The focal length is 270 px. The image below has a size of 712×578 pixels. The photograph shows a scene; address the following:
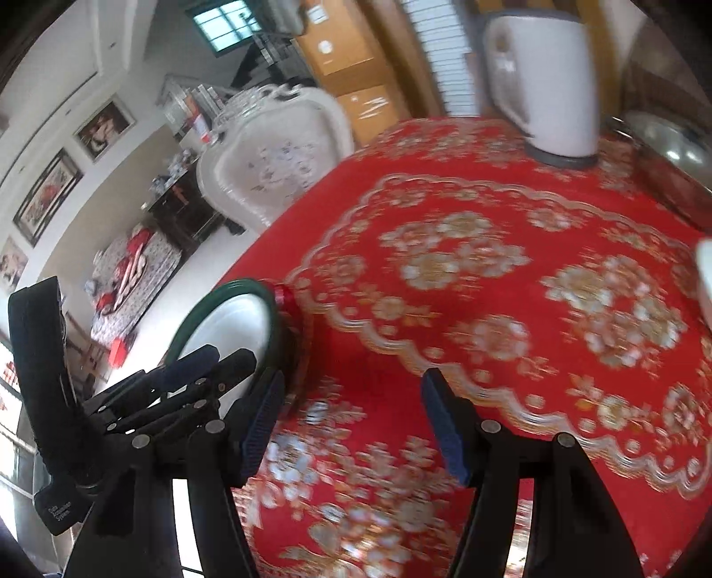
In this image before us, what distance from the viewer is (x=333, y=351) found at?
271mm

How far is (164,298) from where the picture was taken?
2.52 meters

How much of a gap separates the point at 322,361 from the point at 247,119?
0.76m

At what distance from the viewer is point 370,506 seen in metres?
0.17

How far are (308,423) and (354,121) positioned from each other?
1.26 meters

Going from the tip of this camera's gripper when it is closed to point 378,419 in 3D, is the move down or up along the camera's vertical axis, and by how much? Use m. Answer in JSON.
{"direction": "down", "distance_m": 0.060}

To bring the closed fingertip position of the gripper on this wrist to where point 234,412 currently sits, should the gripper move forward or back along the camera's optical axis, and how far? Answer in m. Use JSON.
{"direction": "back", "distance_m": 0.046}

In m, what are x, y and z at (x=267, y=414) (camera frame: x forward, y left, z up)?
(0.091, 0.031, -0.041)

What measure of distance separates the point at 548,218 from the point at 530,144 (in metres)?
0.18

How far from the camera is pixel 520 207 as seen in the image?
0.28m

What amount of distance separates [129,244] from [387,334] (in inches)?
147.41

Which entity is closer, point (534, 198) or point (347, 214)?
point (534, 198)

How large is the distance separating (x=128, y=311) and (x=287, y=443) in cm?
328.1

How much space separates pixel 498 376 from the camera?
0.19 m

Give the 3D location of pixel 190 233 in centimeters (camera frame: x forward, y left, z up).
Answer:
(275.4, 190.4, 81.4)

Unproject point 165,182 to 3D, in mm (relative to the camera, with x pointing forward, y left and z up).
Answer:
(2673, 2394, 1531)

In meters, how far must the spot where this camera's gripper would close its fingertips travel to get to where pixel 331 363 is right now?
0.14

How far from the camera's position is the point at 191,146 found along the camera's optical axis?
8.771 ft

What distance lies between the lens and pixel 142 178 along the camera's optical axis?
2.64m

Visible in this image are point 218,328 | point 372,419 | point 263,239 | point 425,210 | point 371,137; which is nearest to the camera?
point 372,419

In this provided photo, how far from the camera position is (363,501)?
0.17m

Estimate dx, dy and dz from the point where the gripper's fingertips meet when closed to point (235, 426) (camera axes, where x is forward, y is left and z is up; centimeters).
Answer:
(-5.3, 3.9, -0.4)

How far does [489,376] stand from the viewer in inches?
7.57

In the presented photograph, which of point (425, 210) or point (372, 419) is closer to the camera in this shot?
point (372, 419)

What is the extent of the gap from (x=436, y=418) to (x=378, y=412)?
0.432 ft

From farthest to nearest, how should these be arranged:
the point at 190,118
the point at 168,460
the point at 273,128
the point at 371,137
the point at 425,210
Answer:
the point at 190,118
the point at 371,137
the point at 273,128
the point at 425,210
the point at 168,460

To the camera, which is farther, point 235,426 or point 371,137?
point 371,137
